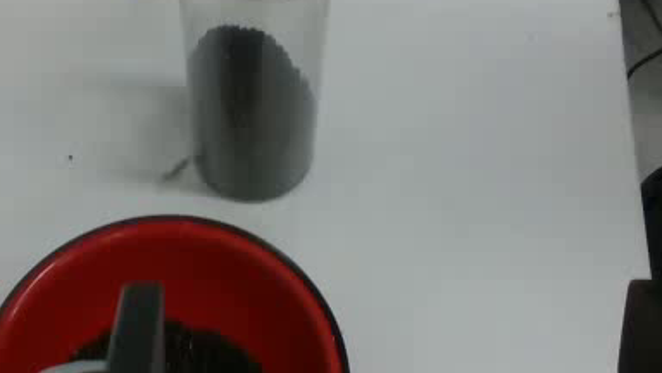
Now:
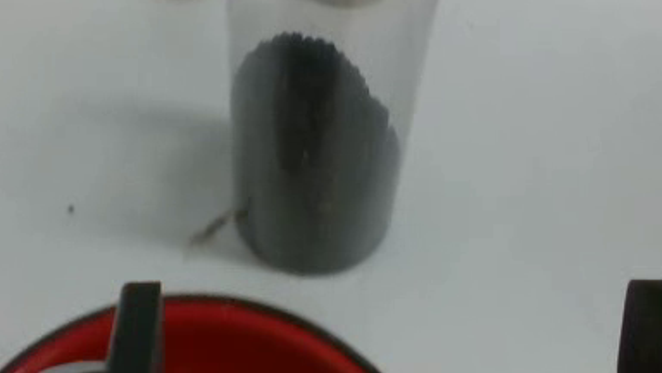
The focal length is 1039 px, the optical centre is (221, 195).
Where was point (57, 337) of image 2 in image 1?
[70, 249]
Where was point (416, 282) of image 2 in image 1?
[331, 205]
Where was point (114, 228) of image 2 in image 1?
[103, 172]
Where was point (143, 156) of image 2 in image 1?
[123, 115]
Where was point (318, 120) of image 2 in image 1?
[250, 89]
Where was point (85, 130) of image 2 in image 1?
[77, 96]
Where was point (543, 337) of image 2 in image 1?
[423, 241]
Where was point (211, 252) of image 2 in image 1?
[177, 186]
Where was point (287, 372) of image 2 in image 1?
[233, 269]
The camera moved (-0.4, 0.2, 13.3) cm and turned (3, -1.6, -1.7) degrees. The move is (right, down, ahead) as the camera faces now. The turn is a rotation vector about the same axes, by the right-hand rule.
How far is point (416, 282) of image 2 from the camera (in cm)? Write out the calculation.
Same point in image 1: (331, 205)
Lens distortion: small
Corrected for the turn = (331, 205) rotated by (-3, 1.6, 1.7) degrees = (360, 263)
Disparity in x = 360 - 416 = -56 px
Pixels from centre = 360 - 221 = 139 px
Depth = (focal length * move right - pixels from centre * move ahead) / disparity = (1039 * (-0.4) - 139 * 13.3) / (-56) = (-415.6 - 1848.7) / (-56) = -2264.3 / (-56) = 40.4 cm
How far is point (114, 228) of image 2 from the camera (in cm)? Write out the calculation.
Same point in image 1: (103, 172)
Lens distortion: small
Corrected for the turn = (103, 172) rotated by (-3, 1.6, 1.7) degrees = (132, 223)
Disparity in x = 132 - 114 = 18 px
Pixels from centre = 132 - 221 = -89 px
Depth = (focal length * move right - pixels from centre * move ahead) / disparity = (1039 * (-0.4) - (-89) * 13.3) / 18 = (-415.6 - (-1183.7)) / 18 = 768.1 / 18 = 42.7 cm
